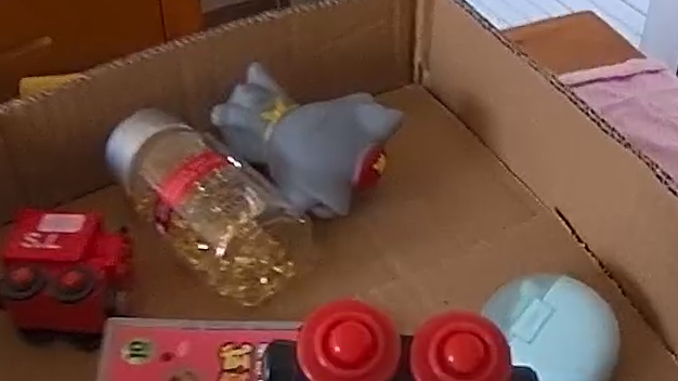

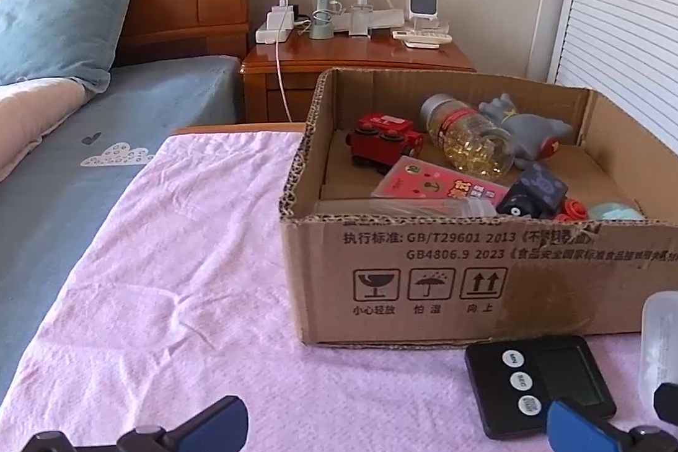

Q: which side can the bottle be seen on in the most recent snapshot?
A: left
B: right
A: B
